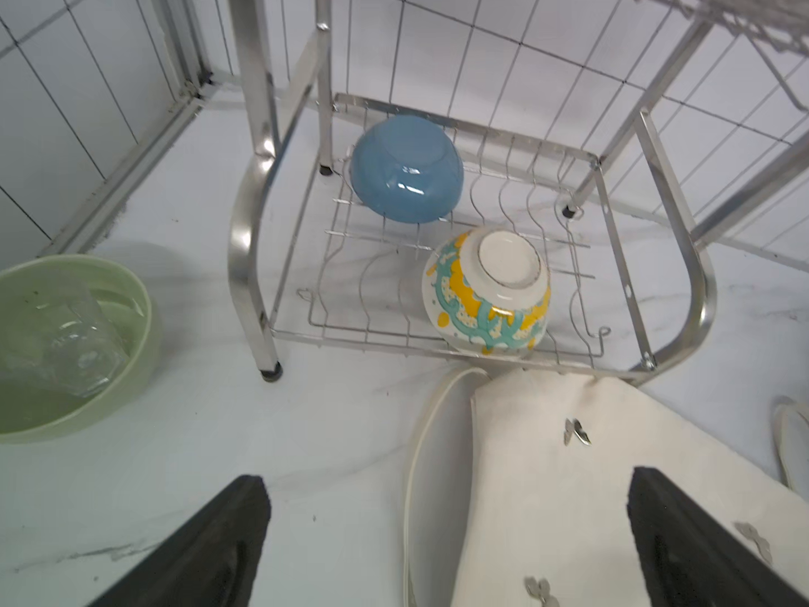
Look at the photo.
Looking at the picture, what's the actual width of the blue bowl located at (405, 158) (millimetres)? 101
